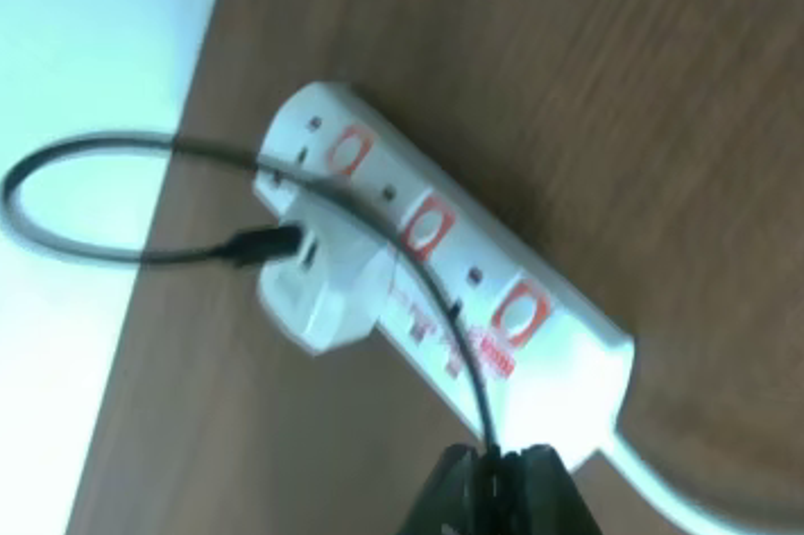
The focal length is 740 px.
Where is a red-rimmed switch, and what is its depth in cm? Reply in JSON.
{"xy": [524, 309], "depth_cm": 27.4}
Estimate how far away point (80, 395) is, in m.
0.530
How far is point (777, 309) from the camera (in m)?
0.241
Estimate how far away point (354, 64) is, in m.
0.348
